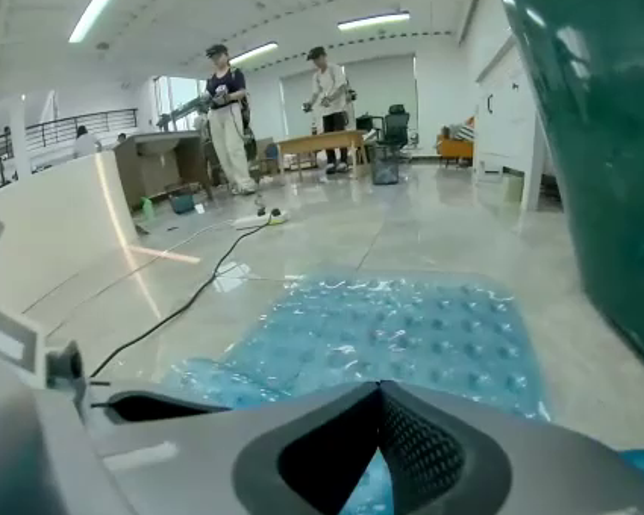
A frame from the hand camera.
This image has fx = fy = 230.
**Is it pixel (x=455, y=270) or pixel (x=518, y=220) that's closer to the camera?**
pixel (x=455, y=270)

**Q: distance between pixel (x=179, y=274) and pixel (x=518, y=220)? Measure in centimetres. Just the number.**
109.0

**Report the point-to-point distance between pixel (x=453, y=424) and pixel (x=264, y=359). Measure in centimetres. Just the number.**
27.8

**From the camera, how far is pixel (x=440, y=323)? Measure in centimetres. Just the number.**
27.5

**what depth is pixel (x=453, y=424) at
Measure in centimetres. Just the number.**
5.4

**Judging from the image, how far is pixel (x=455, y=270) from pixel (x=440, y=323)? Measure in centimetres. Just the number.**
16.4

